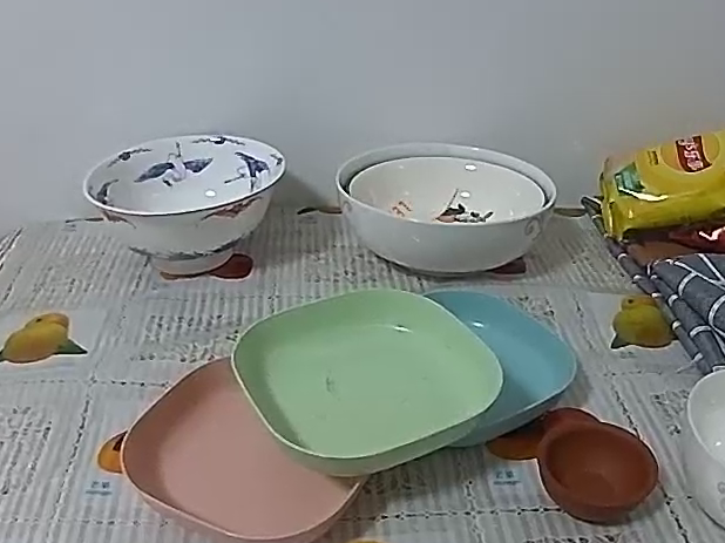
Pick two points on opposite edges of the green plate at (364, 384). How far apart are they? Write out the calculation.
Physical size ≈ 13.8 cm
Edge pixels: (260, 418), (475, 337)
Size in the image = √((475 − 260)² + (418 − 337)²) = 230 px
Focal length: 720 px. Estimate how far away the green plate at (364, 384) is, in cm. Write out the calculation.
Depth = focal length × physical size ÷ size in the image = 720 × 13.8 ÷ 230 = 43.2 cm
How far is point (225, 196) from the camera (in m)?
0.673
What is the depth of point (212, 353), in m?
0.522
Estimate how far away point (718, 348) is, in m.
0.512
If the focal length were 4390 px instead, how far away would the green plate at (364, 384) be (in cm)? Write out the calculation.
Depth = focal length × physical size ÷ size in the image = 4390 × 13.8 ÷ 230 = 263.4 cm
